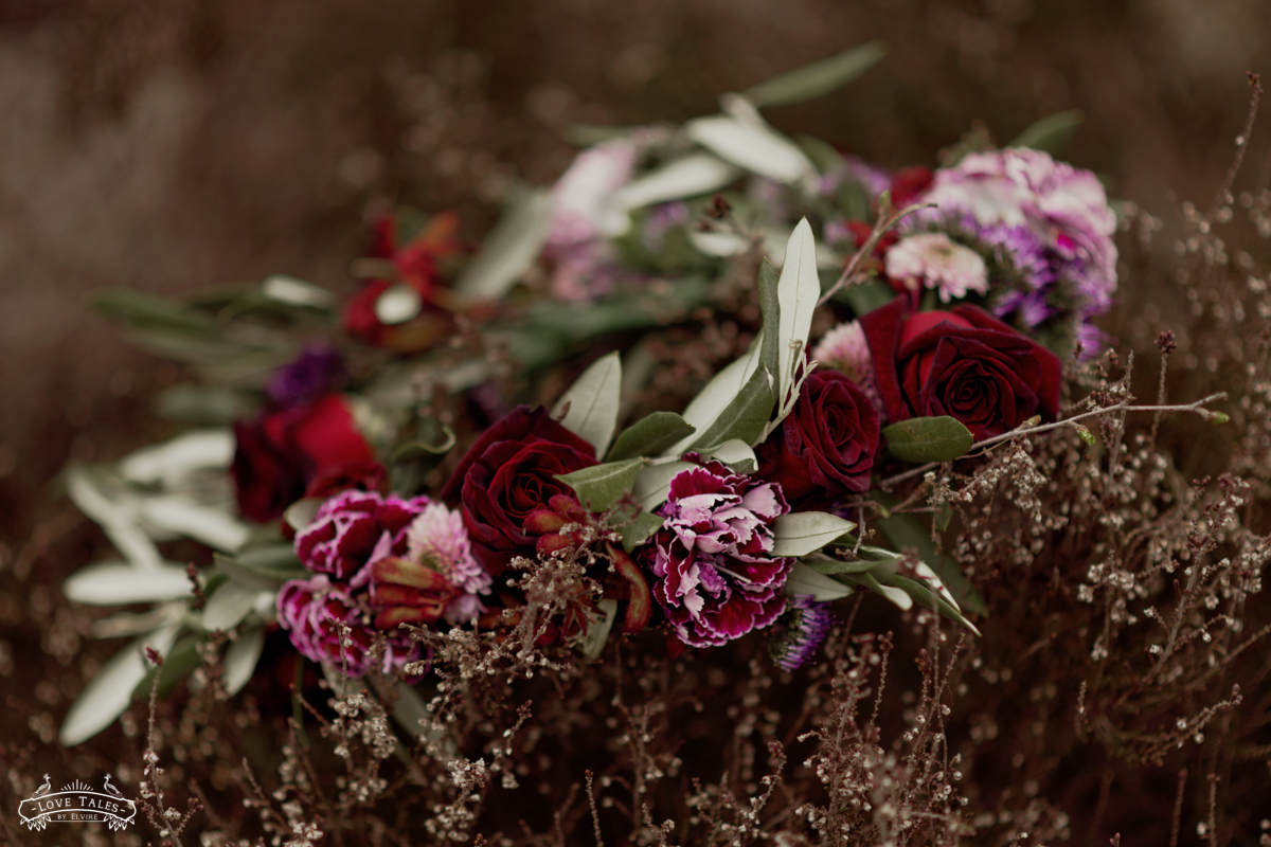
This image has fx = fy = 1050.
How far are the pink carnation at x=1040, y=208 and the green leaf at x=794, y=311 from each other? Roughly 0.099 m.
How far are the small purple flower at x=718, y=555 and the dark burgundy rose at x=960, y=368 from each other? Roughly 0.082 m.
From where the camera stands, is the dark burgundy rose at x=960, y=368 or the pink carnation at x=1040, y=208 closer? Should be the dark burgundy rose.
